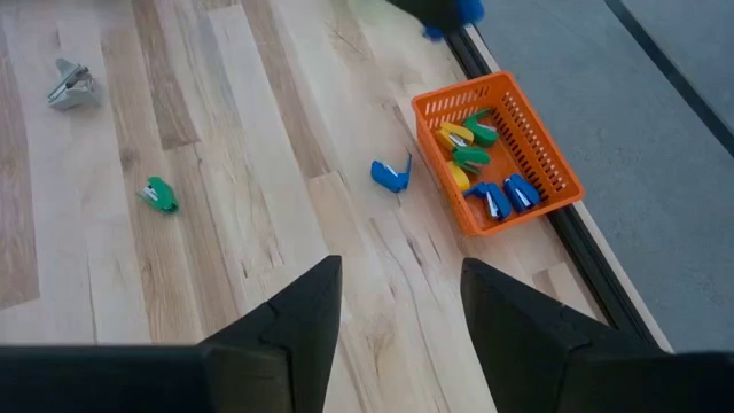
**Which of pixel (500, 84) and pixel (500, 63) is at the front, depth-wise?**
pixel (500, 84)

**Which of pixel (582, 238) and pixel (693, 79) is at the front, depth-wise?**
pixel (582, 238)

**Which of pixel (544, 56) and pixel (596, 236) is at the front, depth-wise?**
pixel (596, 236)

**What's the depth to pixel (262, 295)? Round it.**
35 cm

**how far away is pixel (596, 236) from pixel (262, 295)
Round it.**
34 cm

